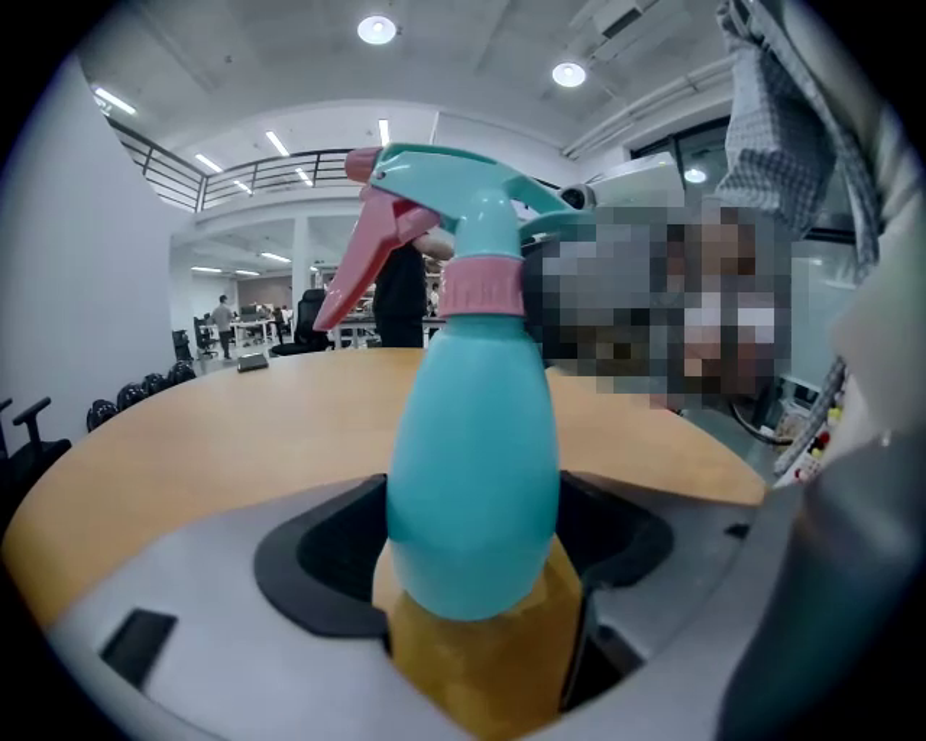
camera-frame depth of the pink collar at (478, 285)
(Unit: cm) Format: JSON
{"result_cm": 6.5}
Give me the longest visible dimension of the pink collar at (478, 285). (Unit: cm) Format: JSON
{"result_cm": 2.5}
